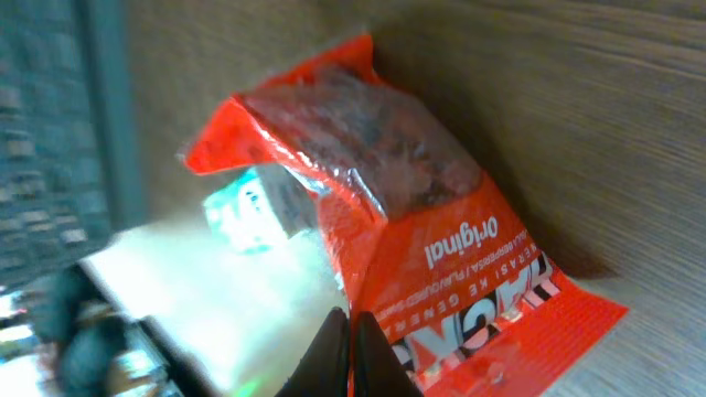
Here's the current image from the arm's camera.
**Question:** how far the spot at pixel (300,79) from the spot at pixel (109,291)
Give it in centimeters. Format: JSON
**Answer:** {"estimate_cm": 68.6}

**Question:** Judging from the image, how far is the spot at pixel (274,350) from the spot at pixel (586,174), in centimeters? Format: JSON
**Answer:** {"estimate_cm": 28.6}

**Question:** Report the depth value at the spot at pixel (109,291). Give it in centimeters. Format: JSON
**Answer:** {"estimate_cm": 64.7}

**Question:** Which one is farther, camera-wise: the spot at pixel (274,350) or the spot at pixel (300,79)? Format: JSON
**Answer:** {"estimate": "spot at pixel (274,350)"}

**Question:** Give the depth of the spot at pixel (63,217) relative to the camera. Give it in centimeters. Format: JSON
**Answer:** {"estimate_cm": 34.6}

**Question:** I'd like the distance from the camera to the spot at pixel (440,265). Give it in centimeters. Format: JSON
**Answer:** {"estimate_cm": 11.9}

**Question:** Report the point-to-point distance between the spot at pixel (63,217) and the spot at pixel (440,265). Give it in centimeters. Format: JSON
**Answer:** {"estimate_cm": 38.4}

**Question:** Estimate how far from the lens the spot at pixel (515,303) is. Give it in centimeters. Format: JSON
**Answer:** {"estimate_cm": 13.0}

